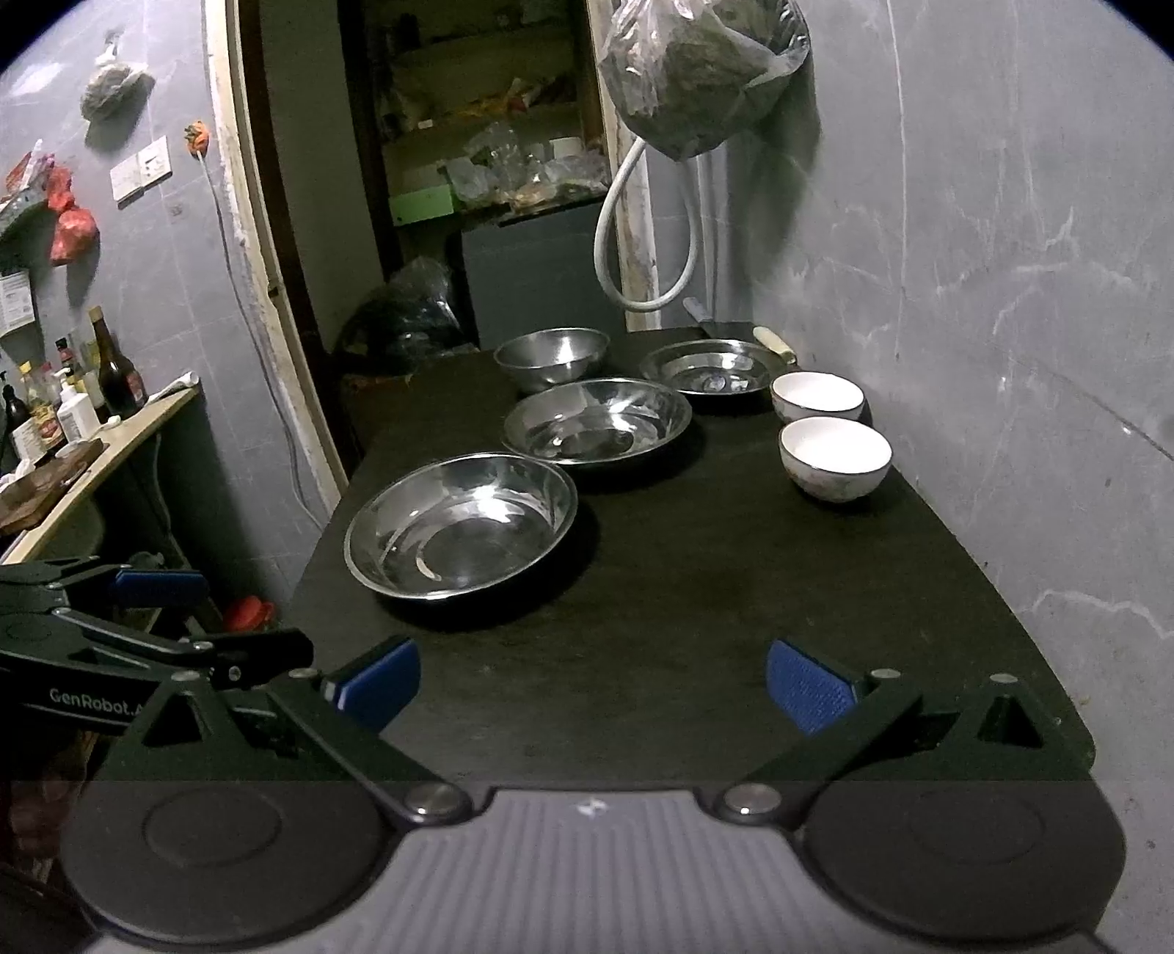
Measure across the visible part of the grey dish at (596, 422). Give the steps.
Actual span ≈ 16.6 cm
Opposite edges: (504, 440), (689, 405)
Span in the image = √((689 - 504)² + (440 - 405)²) = 188 px
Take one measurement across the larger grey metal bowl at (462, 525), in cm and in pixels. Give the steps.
Actual span ≈ 16.5 cm
Opposite edges: (344, 557), (577, 494)
Span in the image = √((577 - 344)² + (557 - 494)²) = 241 px
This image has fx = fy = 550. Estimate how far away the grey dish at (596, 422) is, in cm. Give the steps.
Distance = focal length · actual span / span in the image = 550 · 16.6 / 188 = 48.6 cm
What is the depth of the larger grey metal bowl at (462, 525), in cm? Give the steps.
Distance = focal length · actual span / span in the image = 550 · 16.5 / 241 = 37.7 cm
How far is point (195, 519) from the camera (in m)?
1.17
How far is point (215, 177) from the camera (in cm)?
76.1
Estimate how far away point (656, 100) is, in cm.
46.5
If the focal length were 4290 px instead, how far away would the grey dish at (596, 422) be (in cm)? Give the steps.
Distance = focal length · actual span / span in the image = 4290 · 16.6 / 188 = 378.8 cm
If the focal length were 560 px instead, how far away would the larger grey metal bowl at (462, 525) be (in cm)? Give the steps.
Distance = focal length · actual span / span in the image = 560 · 16.5 / 241 = 38.3 cm
